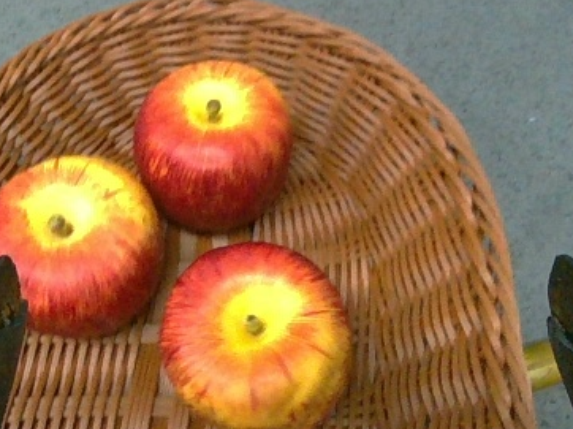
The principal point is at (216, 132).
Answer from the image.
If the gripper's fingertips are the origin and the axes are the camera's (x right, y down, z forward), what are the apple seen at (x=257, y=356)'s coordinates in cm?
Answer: [0.4, 5.2, 10.4]
